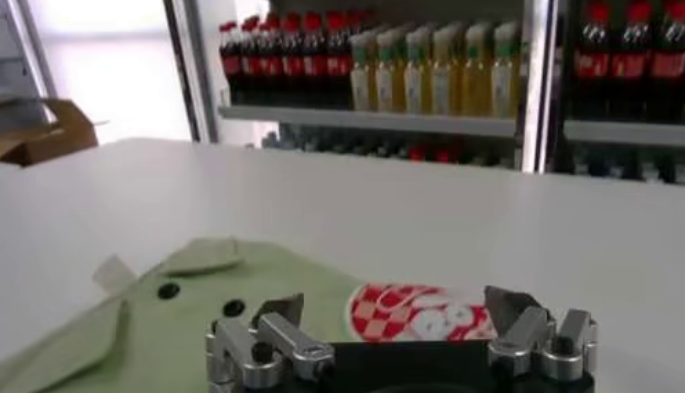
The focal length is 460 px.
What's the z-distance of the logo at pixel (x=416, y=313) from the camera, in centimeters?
I'd say 30.7 cm.
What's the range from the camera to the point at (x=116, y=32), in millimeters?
Roughly 2450 mm from the viewpoint.
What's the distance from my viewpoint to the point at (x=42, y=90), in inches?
Somewhere near 113.1 in.
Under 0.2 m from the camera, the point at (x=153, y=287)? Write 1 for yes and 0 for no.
0
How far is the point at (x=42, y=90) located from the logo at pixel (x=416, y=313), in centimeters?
Somewhere around 321.8 cm.
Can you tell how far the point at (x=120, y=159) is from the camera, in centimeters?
I'd say 75.1 cm.
